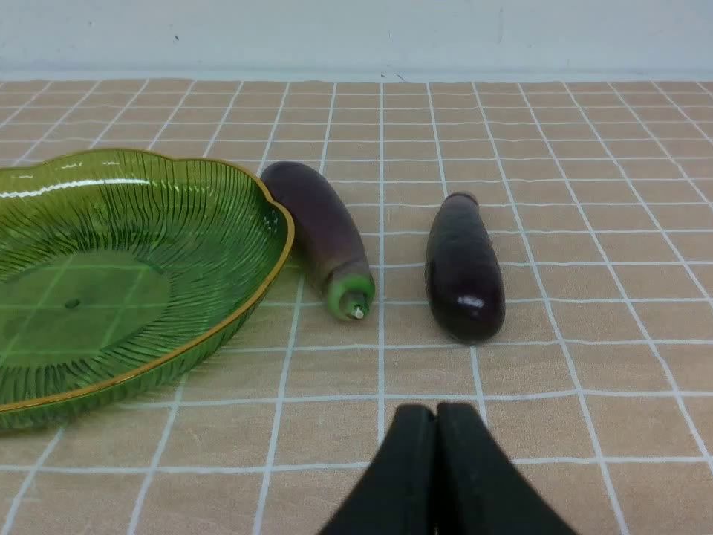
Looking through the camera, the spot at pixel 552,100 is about 641 millimetres away.
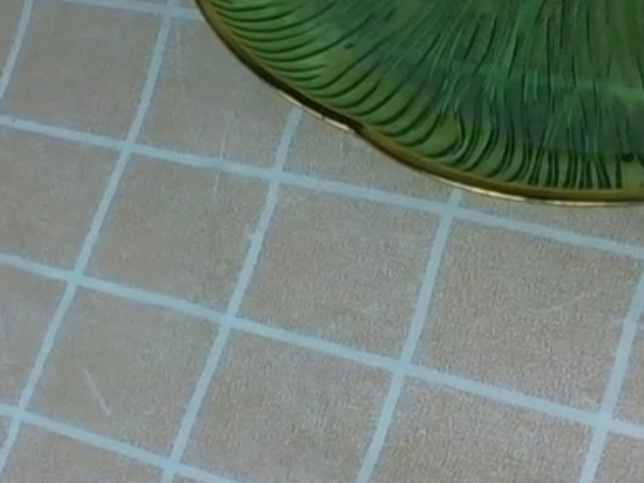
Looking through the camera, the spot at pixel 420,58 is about 354 millimetres away.
